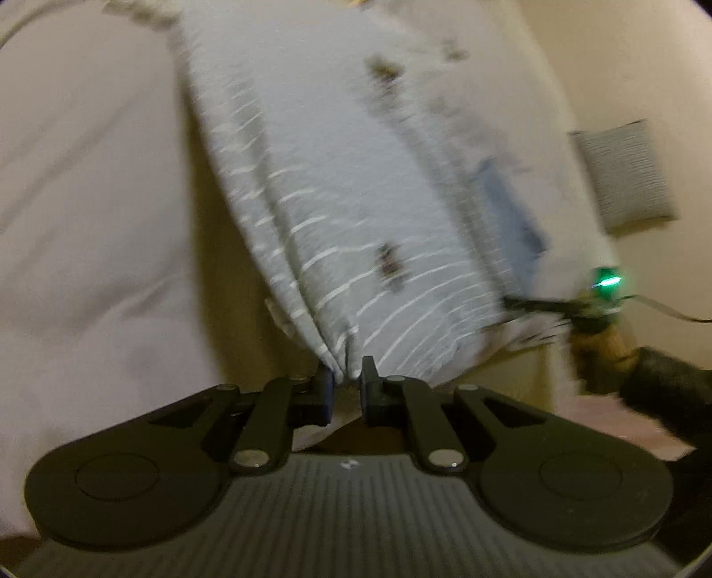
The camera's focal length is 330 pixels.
Looking through the camera, point (604, 99) is about 0.854 m away.
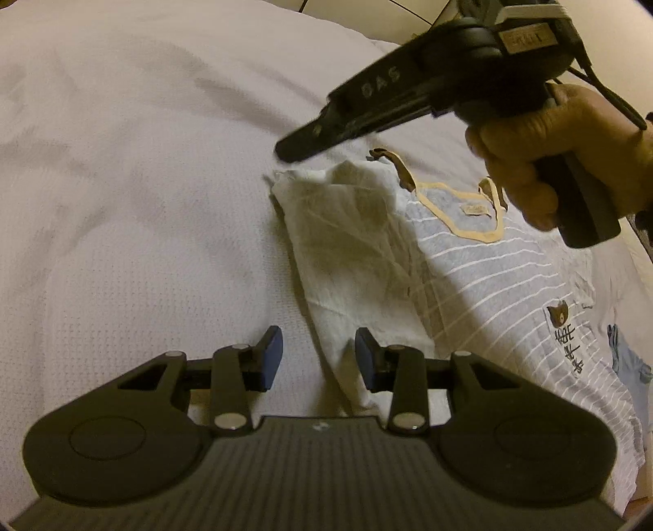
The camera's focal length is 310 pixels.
Looking through the camera, point (133, 300) is about 0.124 m away.
